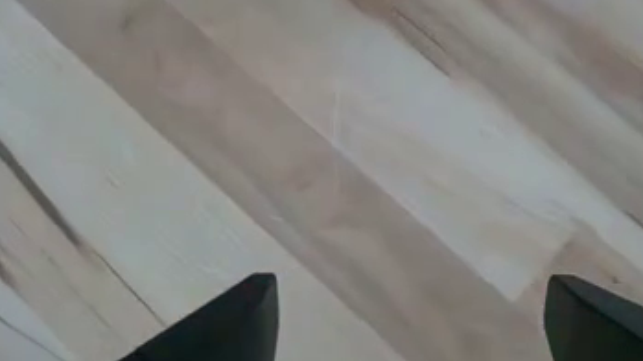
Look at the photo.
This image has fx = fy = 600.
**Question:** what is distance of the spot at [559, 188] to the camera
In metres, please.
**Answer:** Around 0.237 metres.

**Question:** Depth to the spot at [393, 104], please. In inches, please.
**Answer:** It's about 9.8 inches away.

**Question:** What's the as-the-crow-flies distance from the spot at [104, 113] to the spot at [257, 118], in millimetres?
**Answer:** About 65 millimetres.

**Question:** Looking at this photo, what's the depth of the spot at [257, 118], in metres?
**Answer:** 0.253 metres, roughly.

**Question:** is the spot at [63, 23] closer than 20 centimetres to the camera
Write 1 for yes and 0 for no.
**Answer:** 0

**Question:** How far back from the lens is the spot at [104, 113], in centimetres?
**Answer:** I'd say 25.9 centimetres.

